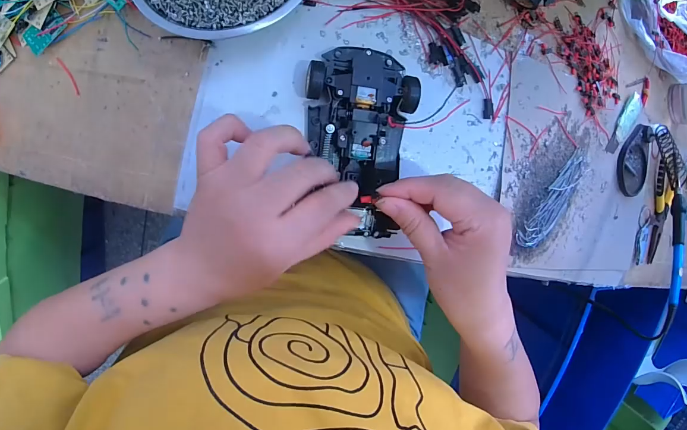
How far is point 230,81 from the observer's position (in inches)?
10.32

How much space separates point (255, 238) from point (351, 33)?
188mm

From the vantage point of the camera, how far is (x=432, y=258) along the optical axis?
0.235 metres

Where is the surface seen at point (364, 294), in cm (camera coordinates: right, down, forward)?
(2.3, 8.1, 36.8)

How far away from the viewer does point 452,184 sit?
222mm

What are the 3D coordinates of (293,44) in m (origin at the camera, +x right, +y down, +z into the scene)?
(-0.037, -0.135, 0.266)

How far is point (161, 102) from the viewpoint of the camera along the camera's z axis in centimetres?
25.4

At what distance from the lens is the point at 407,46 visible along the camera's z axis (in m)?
0.284

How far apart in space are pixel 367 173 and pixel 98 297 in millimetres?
223

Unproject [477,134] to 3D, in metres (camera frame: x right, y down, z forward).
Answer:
(0.124, -0.070, 0.314)

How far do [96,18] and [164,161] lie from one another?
14.2cm

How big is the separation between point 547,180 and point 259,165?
0.299 meters

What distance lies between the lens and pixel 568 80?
0.324m

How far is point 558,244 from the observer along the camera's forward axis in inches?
14.11

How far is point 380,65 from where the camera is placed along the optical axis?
26.1cm

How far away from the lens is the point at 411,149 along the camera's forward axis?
30.3 cm
